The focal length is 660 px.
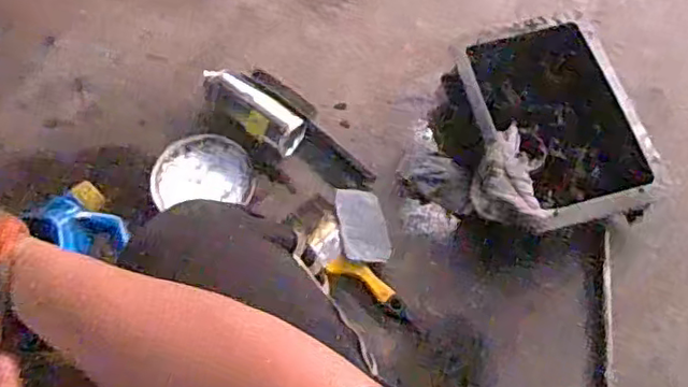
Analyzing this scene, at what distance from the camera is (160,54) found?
1104mm

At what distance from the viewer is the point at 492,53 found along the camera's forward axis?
1013mm

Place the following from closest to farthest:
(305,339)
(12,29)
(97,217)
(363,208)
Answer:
(305,339) < (97,217) < (363,208) < (12,29)

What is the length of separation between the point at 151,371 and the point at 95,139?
0.713 m

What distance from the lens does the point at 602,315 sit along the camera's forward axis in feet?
3.003

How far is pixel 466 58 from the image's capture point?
0.980 metres

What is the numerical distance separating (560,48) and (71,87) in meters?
0.772

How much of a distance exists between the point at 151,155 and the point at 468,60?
0.509 m

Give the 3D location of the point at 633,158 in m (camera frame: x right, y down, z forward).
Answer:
(0.408, -0.049, 0.934)

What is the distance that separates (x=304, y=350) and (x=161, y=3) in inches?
35.32

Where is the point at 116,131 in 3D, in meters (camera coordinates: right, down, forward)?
(-0.362, -0.098, 1.057)

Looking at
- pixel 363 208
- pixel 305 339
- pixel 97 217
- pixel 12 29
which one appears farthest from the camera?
pixel 12 29

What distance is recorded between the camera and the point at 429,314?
0.944m

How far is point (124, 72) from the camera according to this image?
1.092m

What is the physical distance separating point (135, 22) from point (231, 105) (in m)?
0.267

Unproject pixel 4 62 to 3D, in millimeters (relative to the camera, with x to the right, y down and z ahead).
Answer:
(-547, -211, 1072)

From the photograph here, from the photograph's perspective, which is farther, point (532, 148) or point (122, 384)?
point (532, 148)

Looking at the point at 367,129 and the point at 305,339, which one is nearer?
the point at 305,339

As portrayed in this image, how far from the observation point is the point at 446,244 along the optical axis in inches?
38.23

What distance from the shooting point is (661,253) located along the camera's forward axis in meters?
0.973

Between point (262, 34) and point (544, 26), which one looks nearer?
point (544, 26)

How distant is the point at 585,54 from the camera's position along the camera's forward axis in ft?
3.208

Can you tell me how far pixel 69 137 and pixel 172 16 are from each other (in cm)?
26.8
